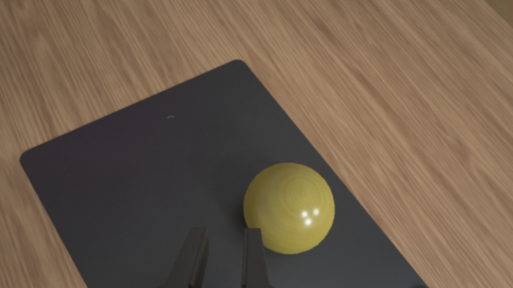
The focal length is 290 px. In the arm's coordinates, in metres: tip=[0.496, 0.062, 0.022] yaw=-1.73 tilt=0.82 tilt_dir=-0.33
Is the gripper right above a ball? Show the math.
Ball: pixel (289, 207)
Going straight down, the gripper lands at: (210, 263)
Gap right in the picture: about 0.045 m
Gap up in the picture: about 0.030 m
Picture right, in the arm's axes = (cos(yaw), sin(yaw)) = (cos(-1.73), sin(-1.73)) = (-0.159, -0.987)
Picture up, in the arm's axes = (-sin(yaw), cos(yaw)) = (0.987, -0.159)
Move = gap right * picture right + gap up * picture up = 0.045 * (-0.159, -0.987) + 0.030 * (0.987, -0.159) = (0.022, -0.049) m
Target = tip + move = (0.496, 0.062) + (0.022, -0.049) = (0.518, 0.013) m
Distance to move = sqrt(0.022^2 + (-0.049)^2) = 0.054 m
Lined up (within 0.02 m)? 0.054 >= 0.02, so no
